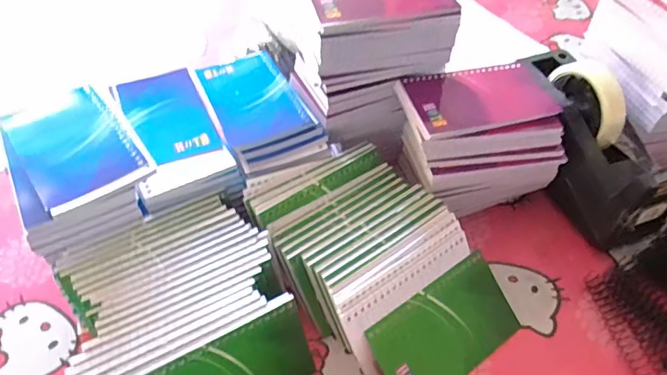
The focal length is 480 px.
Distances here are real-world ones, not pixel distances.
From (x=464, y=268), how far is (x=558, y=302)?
0.102 metres

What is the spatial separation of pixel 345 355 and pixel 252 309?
0.099m

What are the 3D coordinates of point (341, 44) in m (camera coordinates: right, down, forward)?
(0.007, -0.125, 0.422)

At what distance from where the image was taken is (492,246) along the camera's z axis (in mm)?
481

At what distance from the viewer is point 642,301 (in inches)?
16.97

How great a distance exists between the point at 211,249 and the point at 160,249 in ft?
0.127

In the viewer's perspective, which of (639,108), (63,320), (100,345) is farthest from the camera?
(639,108)

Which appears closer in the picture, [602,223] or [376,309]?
[376,309]

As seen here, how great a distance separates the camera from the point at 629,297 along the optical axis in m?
0.433

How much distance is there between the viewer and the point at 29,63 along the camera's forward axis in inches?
25.43

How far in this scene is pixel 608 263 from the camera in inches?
18.09

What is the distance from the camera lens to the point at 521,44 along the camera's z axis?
0.712m

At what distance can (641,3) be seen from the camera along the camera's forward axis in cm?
45.2

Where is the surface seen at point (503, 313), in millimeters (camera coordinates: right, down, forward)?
(147, 109, 419)

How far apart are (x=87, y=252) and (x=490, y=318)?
1.084ft

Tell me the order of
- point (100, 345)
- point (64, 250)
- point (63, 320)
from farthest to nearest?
point (63, 320)
point (64, 250)
point (100, 345)

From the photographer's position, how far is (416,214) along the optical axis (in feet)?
1.380

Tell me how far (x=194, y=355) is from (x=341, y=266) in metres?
0.126

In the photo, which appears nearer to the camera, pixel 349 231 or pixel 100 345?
pixel 100 345

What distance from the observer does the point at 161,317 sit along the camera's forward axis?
1.139 ft

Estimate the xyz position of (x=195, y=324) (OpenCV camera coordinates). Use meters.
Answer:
(-0.099, 0.098, 0.345)

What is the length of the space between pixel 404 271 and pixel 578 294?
6.97 inches

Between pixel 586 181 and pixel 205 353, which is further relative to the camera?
pixel 586 181
